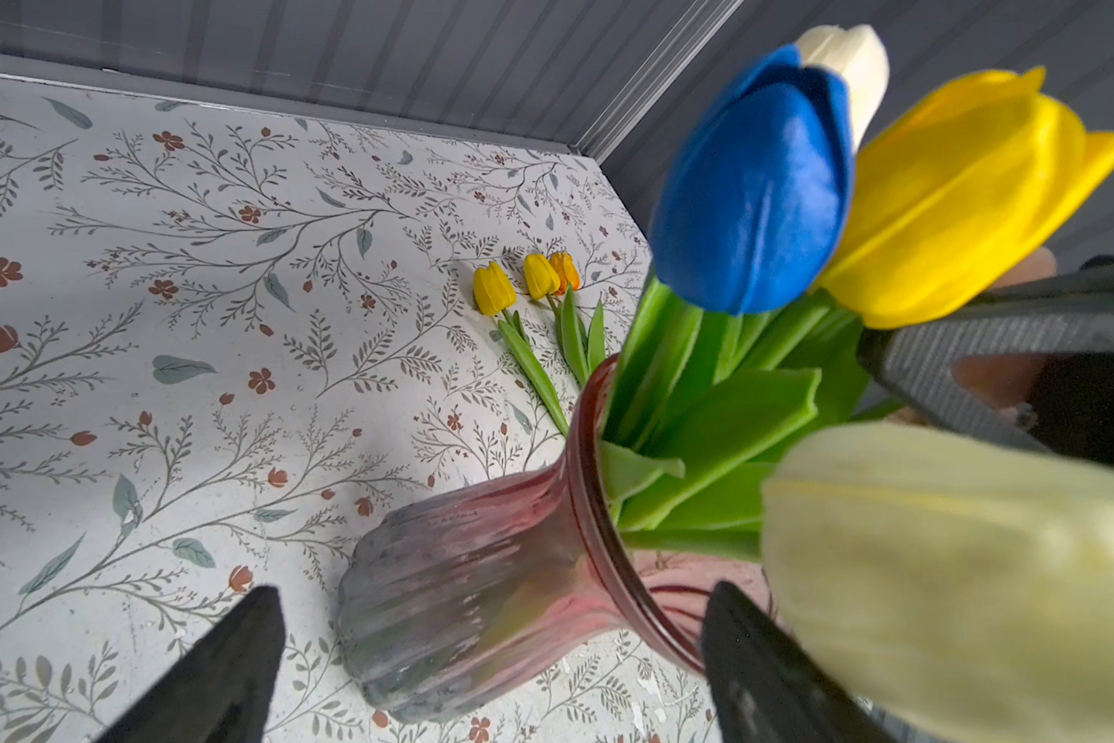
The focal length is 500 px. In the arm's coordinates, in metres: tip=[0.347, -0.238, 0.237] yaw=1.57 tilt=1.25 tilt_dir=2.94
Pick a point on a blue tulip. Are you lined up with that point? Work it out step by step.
Blue tulip: pixel (751, 212)
Where the gripper would land if it went straight down: (242, 722)
Gap right in the image ≈ 0.008 m
Gap up in the image ≈ 0.042 m
Image right, in the arm's axes = (cos(yaw), sin(yaw)) = (cos(1.57), sin(1.57)) = (0.001, 1.000)
Image up, in the arm's axes = (-sin(yaw), cos(yaw)) = (-1.000, 0.001)
Move = gap right × image right + gap up × image up = 0.008 × (0.001, 1.000) + 0.042 × (-1.000, 0.001) = (-0.042, 0.008) m
Goal = tip + move = (0.347, -0.238) + (-0.042, 0.008) = (0.305, -0.230) m
Length of the move = √((-0.042)² + 0.008²) = 0.043 m
Lined up (within 0.02 m)? 0.043 ≥ 0.02, so no
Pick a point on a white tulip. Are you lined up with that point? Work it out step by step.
White tulip: pixel (990, 581)
Where the gripper would land if it went straight down: (242, 722)
Gap right in the image ≈ 0.016 m
Gap up in the image ≈ -0.010 m (as if seen from straight overhead; perspective puts the point's pixel above the landing spot)
Image right, in the arm's axes = (cos(yaw), sin(yaw)) = (cos(1.57), sin(1.57)) = (0.001, 1.000)
Image up, in the arm's axes = (-sin(yaw), cos(yaw)) = (-1.000, 0.001)
Move = gap right × image right + gap up × image up = 0.016 × (0.001, 1.000) + (-0.010) × (-1.000, 0.001) = (0.010, 0.016) m
Goal = tip + move = (0.347, -0.238) + (0.010, 0.016) = (0.357, -0.222) m
Length of the move = √(0.010² + 0.016²) = 0.019 m
Lined up (within 0.02 m)? 0.019 < 0.02, so yes
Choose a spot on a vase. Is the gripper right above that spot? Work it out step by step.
Vase: pixel (498, 569)
Where the gripper would land if it went straight down: (242, 722)
Gap right in the image ≈ 0.057 m
Gap up in the image ≈ 0.038 m
Image right, in the arm's axes = (cos(yaw), sin(yaw)) = (cos(1.57), sin(1.57)) = (0.001, 1.000)
Image up, in the arm's axes = (-sin(yaw), cos(yaw)) = (-1.000, 0.001)
Move = gap right × image right + gap up × image up = 0.057 × (0.001, 1.000) + 0.038 × (-1.000, 0.001) = (-0.038, 0.057) m
Goal = tip + move = (0.347, -0.238) + (-0.038, 0.057) = (0.309, -0.181) m
Length of the move = √((-0.038)² + 0.057²) = 0.069 m
Lined up (within 0.02 m)? 0.069 ≥ 0.02, so no
